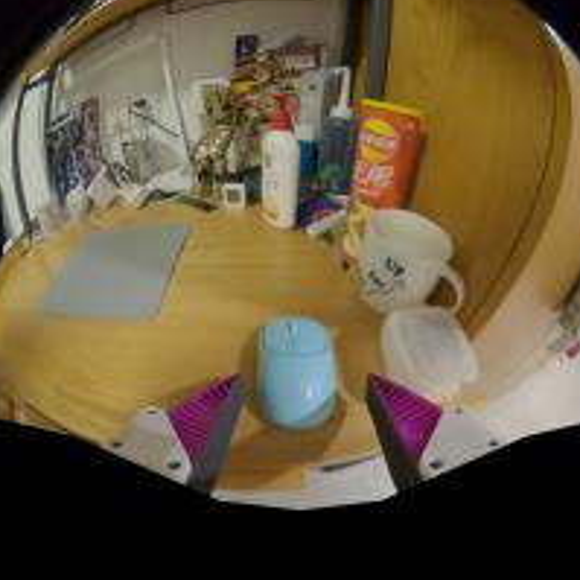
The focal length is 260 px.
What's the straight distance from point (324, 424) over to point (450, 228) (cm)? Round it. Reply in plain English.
The estimated distance from point (450, 228) to point (324, 424) is 23 centimeters.

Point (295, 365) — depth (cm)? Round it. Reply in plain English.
The estimated depth of point (295, 365) from the camera is 20 centimeters.

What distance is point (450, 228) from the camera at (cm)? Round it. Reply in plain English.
Along the camera's viewing axis, point (450, 228) is 23 centimeters out.

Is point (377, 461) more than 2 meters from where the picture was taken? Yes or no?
no

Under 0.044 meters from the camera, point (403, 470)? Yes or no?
no

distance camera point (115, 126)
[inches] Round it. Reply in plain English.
The depth of point (115, 126) is 17 inches.

